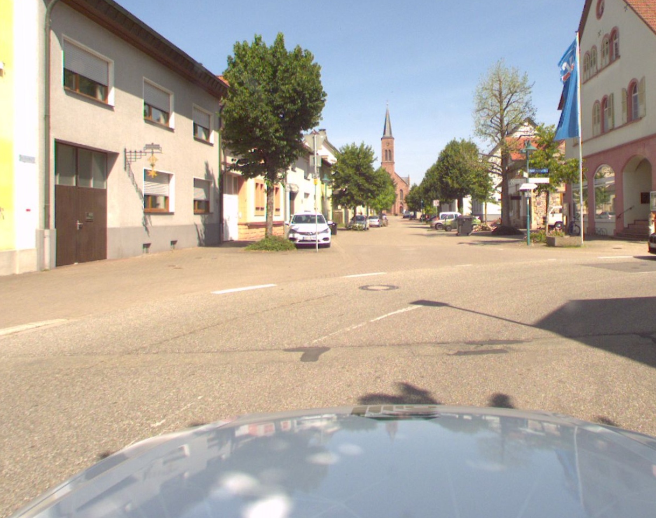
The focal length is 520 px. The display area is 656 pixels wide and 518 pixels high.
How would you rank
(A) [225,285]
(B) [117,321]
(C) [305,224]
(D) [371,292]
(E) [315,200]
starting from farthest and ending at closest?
1. (E) [315,200]
2. (C) [305,224]
3. (A) [225,285]
4. (D) [371,292]
5. (B) [117,321]

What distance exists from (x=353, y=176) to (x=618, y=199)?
27766mm

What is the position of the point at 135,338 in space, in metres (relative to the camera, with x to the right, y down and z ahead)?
(-2.24, 0.90, 6.64)

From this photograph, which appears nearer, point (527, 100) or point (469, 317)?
point (469, 317)

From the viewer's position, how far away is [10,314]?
824 centimetres

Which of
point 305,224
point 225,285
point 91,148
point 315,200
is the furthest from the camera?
point 315,200

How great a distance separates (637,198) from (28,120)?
25.1 metres

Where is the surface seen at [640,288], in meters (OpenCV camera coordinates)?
(5.85, 0.56, 9.22)

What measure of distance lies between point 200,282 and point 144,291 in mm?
1256

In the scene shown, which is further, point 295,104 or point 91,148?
point 295,104

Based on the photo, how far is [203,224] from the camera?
75.0 feet

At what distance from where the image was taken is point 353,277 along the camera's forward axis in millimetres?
11749

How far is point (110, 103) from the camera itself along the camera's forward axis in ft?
51.9

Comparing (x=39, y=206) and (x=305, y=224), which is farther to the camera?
(x=305, y=224)

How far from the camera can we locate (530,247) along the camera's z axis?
63.2 ft

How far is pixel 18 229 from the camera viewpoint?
12.6 metres

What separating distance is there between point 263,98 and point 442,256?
8.29 meters

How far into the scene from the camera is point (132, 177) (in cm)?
1736

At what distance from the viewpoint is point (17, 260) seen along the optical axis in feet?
41.2

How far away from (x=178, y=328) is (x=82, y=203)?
32.0 ft

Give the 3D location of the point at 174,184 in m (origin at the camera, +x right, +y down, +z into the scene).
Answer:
(-5.58, -2.80, 20.03)

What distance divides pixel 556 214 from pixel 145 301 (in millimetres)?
37415

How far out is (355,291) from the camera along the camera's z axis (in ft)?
31.9
